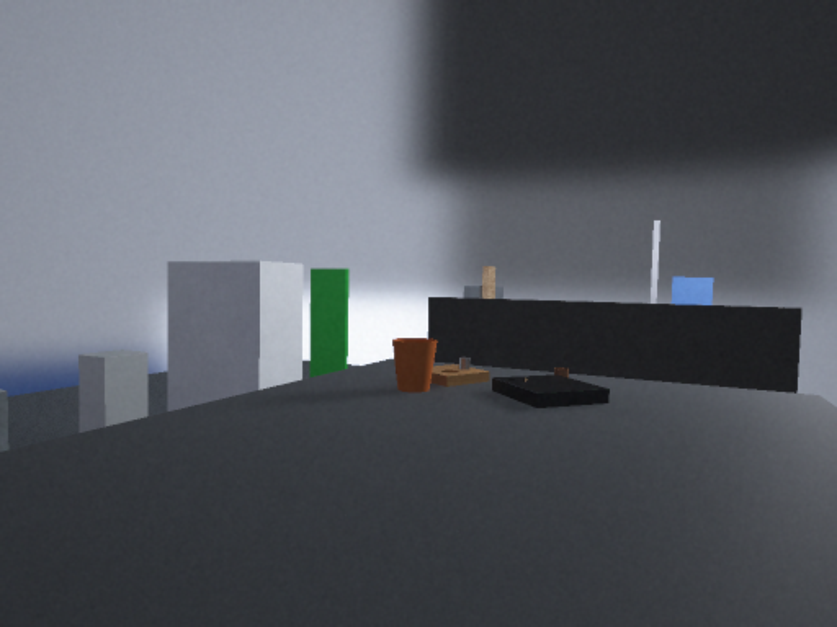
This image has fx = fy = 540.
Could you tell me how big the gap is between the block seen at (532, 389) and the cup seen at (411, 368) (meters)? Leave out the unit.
0.120
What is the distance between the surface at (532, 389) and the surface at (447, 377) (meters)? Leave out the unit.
0.205
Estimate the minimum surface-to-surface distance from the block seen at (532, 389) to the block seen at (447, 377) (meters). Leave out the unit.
0.079
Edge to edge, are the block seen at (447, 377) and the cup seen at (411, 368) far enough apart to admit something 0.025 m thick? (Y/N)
Y
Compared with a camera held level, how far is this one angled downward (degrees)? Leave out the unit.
3
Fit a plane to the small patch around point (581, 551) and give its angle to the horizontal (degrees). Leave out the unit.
0
